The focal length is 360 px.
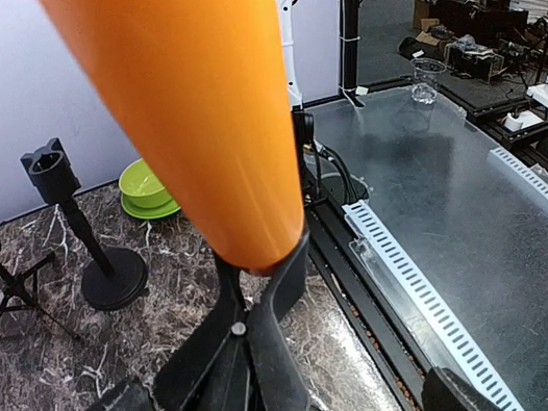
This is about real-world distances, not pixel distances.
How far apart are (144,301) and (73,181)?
0.211 meters

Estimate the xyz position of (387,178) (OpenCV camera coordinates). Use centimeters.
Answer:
(20.0, -4.8, 61.1)

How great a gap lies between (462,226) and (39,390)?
2.202 ft

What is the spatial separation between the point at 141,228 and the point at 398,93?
68.2 centimetres

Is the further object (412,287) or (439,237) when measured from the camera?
(439,237)

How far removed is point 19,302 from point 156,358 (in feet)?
0.928

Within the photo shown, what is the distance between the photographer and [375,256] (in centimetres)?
49.2

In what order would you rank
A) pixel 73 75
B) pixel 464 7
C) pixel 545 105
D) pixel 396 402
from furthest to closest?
pixel 464 7
pixel 545 105
pixel 73 75
pixel 396 402

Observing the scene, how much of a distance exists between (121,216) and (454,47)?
10.228 feet

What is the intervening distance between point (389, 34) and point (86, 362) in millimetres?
3847

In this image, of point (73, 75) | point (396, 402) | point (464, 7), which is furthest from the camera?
point (464, 7)

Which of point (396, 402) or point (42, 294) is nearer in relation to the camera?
point (396, 402)

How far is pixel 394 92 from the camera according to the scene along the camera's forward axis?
842 millimetres

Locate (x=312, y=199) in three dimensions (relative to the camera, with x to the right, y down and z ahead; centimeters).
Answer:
(6.2, -1.0, 58.2)

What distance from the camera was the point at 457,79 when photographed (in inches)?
104.01

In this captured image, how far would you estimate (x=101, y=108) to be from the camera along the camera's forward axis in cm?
64.0

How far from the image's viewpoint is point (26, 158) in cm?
33.8

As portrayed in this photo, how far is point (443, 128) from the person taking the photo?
0.716 meters

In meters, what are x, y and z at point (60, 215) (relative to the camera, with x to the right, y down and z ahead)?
(-0.417, 0.020, 0.616)

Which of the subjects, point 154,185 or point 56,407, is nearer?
point 56,407

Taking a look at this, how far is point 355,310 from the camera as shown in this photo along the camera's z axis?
1.446 ft

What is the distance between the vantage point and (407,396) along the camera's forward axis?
34.9cm

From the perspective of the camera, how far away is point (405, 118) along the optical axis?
0.749 m
